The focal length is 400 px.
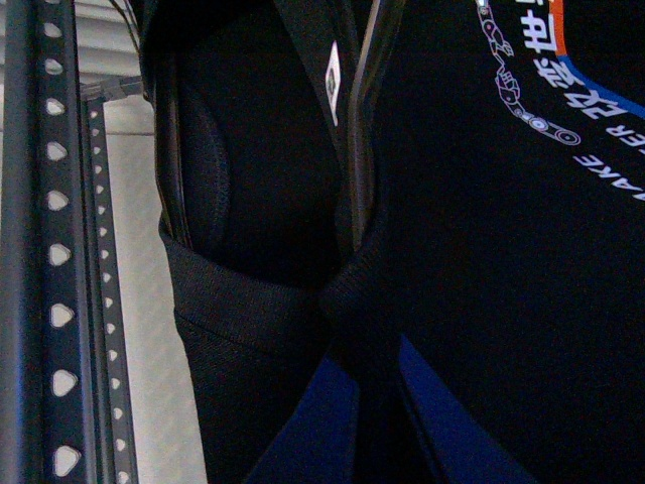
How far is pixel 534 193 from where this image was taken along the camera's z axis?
9.02 inches

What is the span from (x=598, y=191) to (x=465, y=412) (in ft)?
0.69

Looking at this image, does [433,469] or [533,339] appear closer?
[433,469]

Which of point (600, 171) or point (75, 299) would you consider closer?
point (600, 171)

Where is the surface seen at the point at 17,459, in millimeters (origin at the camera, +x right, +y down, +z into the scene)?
(-210, 146, 275)

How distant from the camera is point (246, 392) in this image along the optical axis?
0.11 meters

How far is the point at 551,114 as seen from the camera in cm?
24.2

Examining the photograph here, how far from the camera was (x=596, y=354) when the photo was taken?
18.6 centimetres

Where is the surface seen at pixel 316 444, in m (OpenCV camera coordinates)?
(-0.001, 0.030, 0.062)

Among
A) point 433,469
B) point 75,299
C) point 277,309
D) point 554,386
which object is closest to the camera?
point 433,469

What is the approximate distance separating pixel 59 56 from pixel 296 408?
500 millimetres

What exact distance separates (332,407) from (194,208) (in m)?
0.12

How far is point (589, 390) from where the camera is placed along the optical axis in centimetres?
18.0

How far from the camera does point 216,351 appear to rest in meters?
0.11

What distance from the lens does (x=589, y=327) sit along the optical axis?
19.2 centimetres

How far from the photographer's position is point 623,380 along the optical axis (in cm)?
18.0

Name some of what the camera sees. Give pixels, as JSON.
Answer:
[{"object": "hanger", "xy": [360, 151]}, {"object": "clothes", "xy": [484, 262]}]

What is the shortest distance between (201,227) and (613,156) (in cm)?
22.9
